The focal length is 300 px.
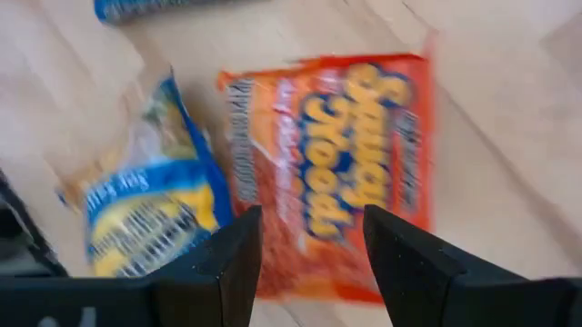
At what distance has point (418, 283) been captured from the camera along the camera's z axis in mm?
70

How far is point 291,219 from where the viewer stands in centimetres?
17.9

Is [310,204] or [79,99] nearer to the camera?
[310,204]

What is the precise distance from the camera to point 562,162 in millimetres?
155

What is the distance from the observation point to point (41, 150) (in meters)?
0.26

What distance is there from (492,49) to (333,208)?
0.12 metres

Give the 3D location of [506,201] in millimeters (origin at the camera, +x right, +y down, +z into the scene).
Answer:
(123, 20, 164)

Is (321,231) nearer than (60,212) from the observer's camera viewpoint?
Yes

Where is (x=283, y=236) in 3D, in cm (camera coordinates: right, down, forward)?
(-0.3, 4.4, 18.0)

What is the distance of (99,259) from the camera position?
187 mm

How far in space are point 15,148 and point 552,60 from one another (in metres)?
0.41

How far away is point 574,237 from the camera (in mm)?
157

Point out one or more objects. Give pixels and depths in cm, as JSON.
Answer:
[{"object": "red-orange noodle packet", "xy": [331, 172], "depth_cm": 17.2}]

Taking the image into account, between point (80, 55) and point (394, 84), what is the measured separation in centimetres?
24.7

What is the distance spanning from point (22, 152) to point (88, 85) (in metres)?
0.10

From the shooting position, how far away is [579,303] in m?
0.04

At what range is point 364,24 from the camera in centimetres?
17.5
